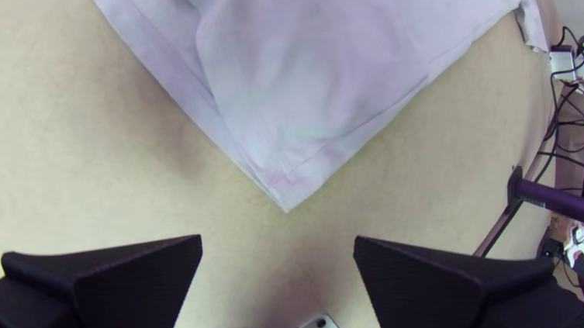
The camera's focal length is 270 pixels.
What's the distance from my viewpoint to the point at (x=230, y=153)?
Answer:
0.142 m.
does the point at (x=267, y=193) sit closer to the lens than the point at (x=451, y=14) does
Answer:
Yes.
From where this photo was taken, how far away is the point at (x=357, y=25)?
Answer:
0.154 m.
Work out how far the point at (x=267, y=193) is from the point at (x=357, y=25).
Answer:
0.121 m.
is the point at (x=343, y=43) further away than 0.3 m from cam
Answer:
No.
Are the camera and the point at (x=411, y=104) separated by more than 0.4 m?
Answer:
No.
